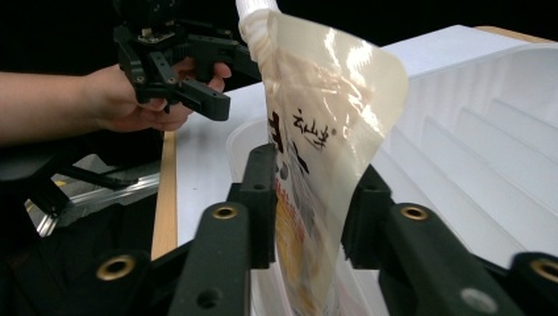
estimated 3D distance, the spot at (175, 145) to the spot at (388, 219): 34 centimetres.
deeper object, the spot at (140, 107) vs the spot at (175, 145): The spot at (175, 145).
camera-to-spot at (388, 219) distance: 7 centimetres.
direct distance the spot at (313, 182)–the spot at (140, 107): 26 centimetres.
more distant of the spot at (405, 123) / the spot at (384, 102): The spot at (405, 123).
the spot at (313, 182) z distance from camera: 8 centimetres.
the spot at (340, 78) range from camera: 7 centimetres.
